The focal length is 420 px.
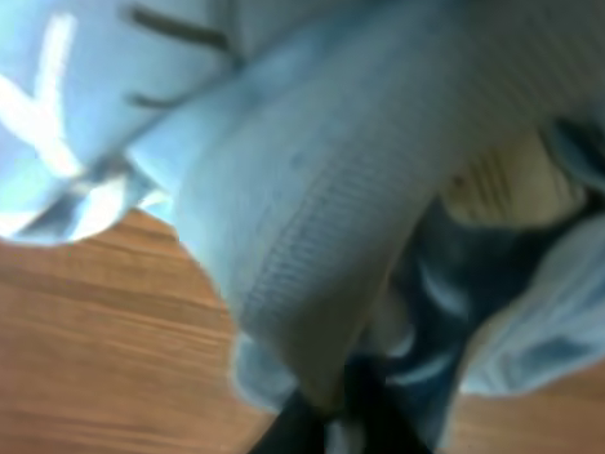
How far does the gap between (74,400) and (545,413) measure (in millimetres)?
238

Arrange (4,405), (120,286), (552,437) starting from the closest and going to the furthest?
1. (552,437)
2. (120,286)
3. (4,405)

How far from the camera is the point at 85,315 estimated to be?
0.670 feet

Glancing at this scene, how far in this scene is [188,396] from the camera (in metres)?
0.210

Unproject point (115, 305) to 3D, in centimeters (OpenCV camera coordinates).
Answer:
(-8.3, 3.5, 19.4)

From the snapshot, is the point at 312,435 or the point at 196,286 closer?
the point at 312,435

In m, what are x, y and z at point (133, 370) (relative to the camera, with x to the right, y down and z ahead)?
(-0.083, 0.071, 0.214)

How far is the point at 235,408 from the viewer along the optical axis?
0.204 m

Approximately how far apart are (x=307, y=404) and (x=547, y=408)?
0.128m

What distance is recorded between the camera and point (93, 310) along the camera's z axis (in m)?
0.200

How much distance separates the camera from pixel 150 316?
0.627 feet

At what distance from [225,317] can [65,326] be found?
0.297 feet

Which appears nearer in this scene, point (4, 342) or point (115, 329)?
point (115, 329)

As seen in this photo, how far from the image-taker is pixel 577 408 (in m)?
0.146

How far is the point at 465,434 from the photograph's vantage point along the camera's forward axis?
0.168m

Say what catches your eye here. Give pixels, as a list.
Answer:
- blue fabric (319,214)

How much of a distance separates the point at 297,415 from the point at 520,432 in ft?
0.456

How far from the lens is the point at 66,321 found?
211 mm
